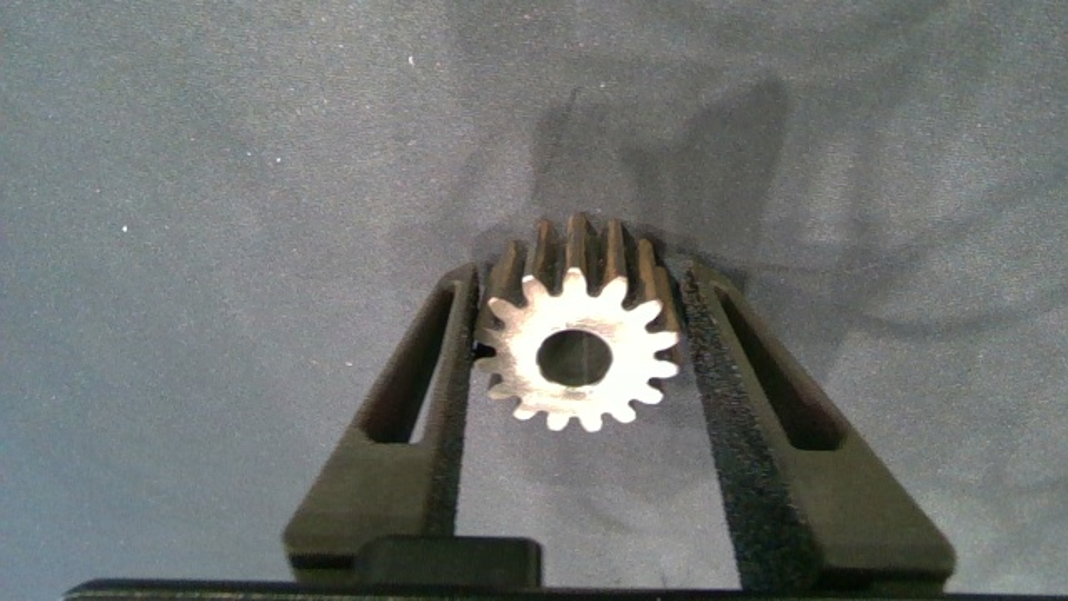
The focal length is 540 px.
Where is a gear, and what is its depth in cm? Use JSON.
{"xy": [576, 361], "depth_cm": 12.0}
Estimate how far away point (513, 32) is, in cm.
9.8
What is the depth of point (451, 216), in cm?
11.9
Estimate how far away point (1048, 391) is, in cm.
13.1
